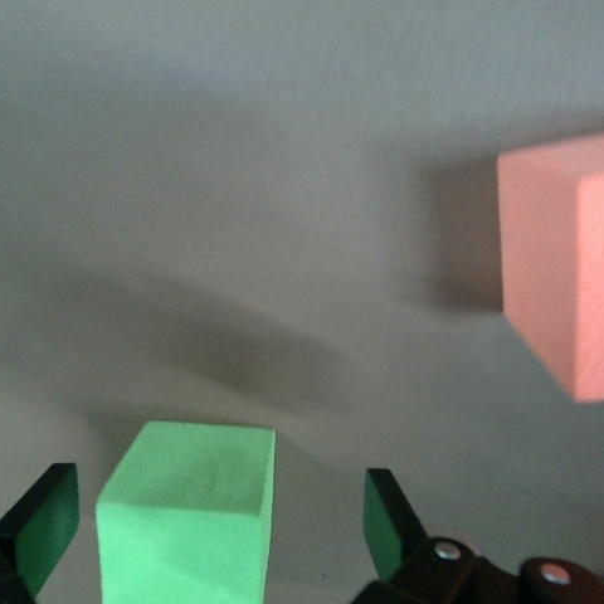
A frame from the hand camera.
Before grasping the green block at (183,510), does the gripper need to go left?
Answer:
Yep.
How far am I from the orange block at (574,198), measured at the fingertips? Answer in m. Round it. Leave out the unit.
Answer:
0.13
